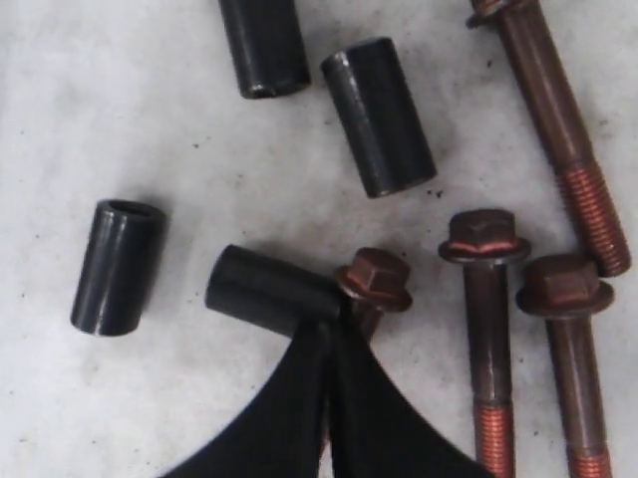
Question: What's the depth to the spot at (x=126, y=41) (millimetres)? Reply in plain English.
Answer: Along the camera's viewing axis, the spot at (x=126, y=41) is 131 mm out.

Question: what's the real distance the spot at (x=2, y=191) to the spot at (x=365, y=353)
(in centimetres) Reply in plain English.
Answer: The straight-line distance between the spot at (x=2, y=191) and the spot at (x=365, y=353) is 11.7 cm.

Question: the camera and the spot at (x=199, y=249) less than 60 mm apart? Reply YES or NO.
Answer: NO

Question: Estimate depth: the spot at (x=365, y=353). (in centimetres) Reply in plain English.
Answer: The spot at (x=365, y=353) sits 9.8 cm from the camera.

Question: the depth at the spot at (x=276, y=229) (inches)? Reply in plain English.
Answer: The spot at (x=276, y=229) is at a depth of 5.2 in.

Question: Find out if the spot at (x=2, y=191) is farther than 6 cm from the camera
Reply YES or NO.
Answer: YES

